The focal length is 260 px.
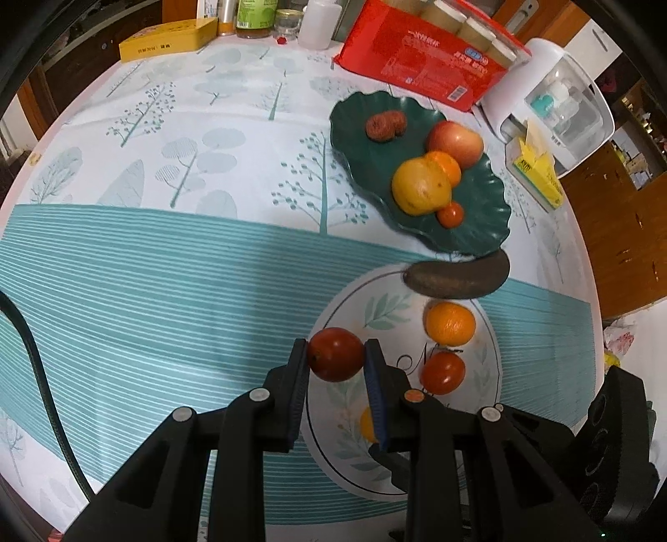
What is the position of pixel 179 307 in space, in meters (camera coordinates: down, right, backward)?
(0.017, -0.104, -0.153)

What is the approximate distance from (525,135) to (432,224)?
39.9 centimetres

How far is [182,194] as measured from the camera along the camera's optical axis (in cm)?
17.7

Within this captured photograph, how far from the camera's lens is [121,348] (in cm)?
13.0

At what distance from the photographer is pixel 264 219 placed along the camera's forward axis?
0.625 feet

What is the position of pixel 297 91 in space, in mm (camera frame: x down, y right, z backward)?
(-242, -43, -258)

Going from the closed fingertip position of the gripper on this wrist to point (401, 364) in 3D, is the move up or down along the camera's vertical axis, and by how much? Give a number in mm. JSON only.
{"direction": "down", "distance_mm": 28}

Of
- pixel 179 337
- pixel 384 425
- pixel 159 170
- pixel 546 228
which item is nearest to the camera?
pixel 384 425

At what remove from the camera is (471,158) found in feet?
0.761

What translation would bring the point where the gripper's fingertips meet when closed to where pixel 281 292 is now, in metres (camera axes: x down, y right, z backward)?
(-0.028, -0.035, -0.046)

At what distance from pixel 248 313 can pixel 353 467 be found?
134 mm

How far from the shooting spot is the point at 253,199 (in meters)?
0.193

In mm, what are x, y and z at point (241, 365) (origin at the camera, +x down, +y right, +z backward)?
(54, -59, -154)

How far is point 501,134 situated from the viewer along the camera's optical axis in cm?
37.9

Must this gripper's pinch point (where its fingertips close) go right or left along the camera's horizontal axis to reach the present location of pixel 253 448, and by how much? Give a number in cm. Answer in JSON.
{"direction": "left", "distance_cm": 2.1}

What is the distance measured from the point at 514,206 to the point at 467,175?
0.113m

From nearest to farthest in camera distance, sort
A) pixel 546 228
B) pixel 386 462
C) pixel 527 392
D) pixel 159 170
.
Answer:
pixel 386 462
pixel 159 170
pixel 527 392
pixel 546 228

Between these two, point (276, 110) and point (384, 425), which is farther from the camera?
point (276, 110)

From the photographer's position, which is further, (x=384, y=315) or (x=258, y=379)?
(x=384, y=315)

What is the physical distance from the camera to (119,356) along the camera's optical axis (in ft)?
0.420

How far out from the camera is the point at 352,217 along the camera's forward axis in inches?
8.42

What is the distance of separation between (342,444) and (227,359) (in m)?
0.098

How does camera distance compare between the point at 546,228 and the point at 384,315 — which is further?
the point at 546,228

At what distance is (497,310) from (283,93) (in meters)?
0.356

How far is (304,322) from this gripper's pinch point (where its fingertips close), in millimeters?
49

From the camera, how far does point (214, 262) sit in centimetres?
16.9

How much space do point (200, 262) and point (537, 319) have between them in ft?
1.234
